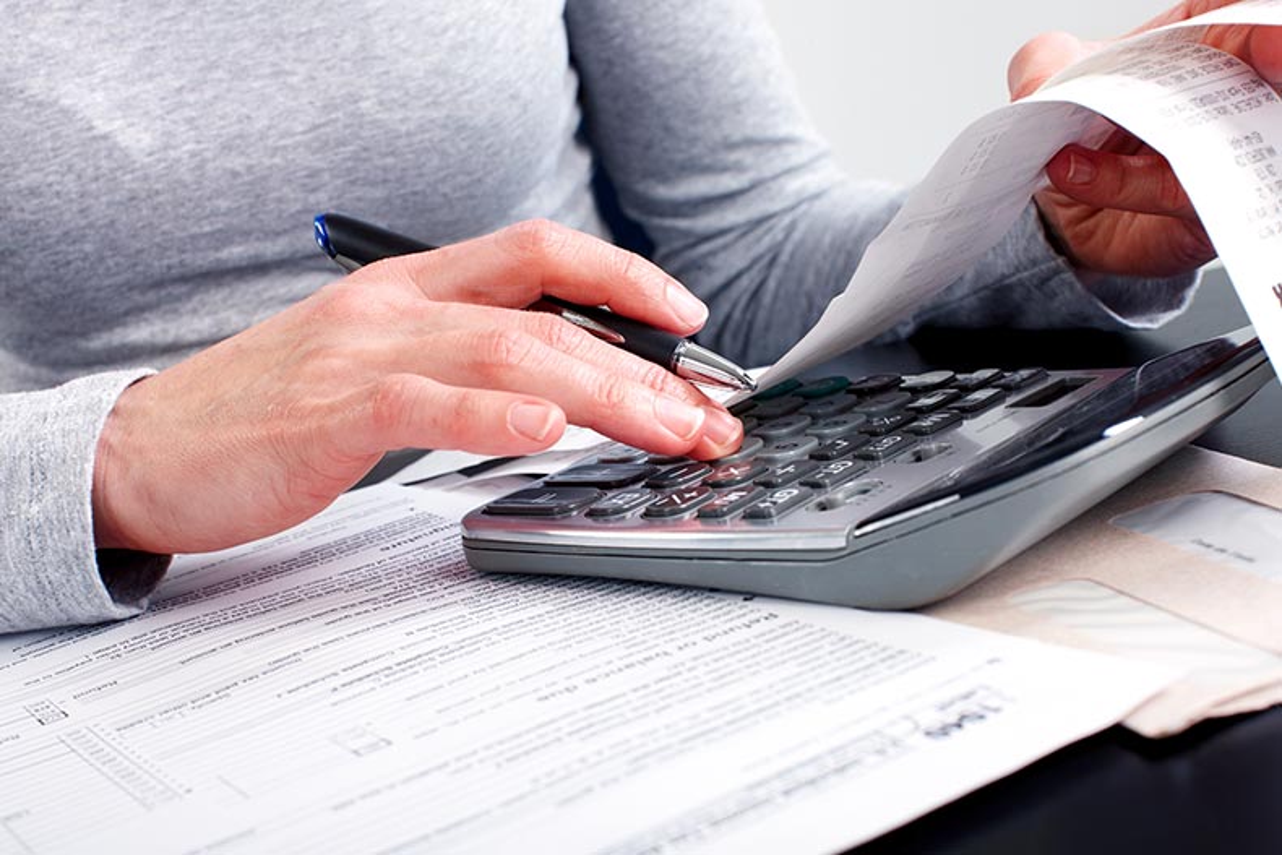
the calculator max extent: 18.4 cm.
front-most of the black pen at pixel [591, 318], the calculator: The calculator.
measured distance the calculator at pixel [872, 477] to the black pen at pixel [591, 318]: 11.9 cm.
